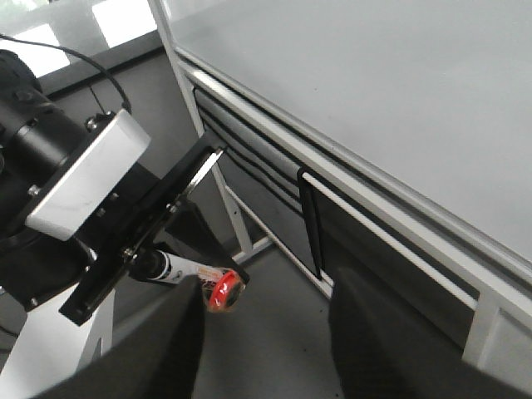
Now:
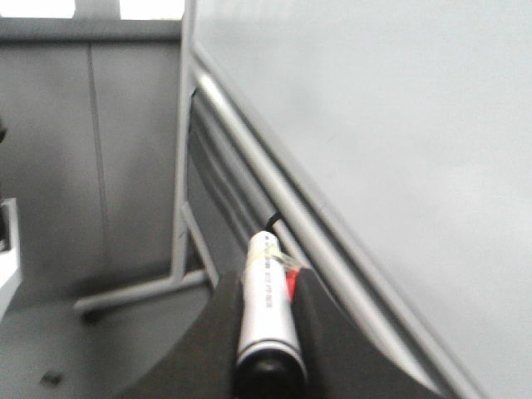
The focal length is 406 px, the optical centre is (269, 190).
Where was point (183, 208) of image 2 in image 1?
[227, 188]
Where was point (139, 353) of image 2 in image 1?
[242, 322]
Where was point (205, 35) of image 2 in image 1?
[179, 31]
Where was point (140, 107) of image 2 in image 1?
[154, 117]
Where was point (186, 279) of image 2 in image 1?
[256, 248]
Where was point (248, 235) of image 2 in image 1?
[287, 192]
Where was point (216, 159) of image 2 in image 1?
[234, 137]
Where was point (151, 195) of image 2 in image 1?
[196, 188]
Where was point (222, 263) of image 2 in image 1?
[276, 223]
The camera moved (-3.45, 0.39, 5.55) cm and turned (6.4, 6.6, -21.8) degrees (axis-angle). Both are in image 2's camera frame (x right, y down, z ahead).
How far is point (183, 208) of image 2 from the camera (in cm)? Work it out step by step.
Match in image 1: (227, 188)
Lens distortion: small
Without the rotation = (227, 188) rotated by (-6.4, -6.6, 21.8) degrees = (175, 208)
Shift in x = 175 - 183 = -8 px, too small to triangulate
Depth ~ 103.5 cm
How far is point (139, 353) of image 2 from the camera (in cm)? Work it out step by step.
Match in image 1: (242, 322)
Lens distortion: small
Without the rotation = (242, 322) rotated by (-6.4, -6.6, 21.8) degrees = (134, 346)
Shift in y = 346 - 353 = -7 px, too small to triangulate
Depth ~ 114.2 cm
